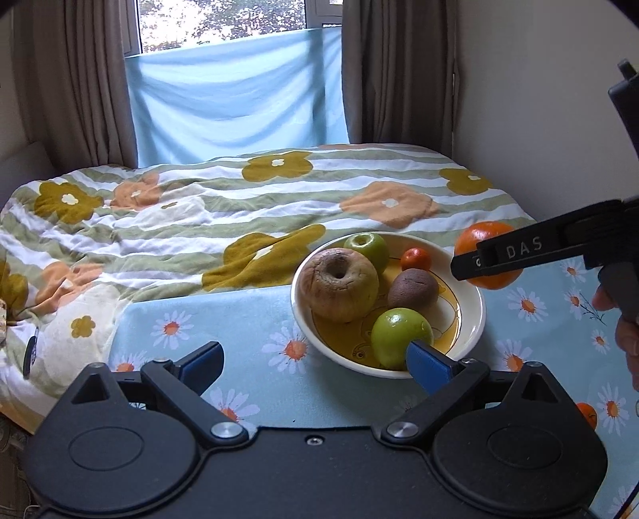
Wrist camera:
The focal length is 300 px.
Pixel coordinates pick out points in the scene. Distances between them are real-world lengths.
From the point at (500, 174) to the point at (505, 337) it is 1.088 m.
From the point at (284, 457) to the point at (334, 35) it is 1.637 m.
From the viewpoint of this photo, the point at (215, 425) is 0.062 m away.
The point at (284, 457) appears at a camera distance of 0.054 m.
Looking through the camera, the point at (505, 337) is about 0.274 m away.
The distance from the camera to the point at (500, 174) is 1.038 m.
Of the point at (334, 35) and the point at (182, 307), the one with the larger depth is the point at (334, 35).
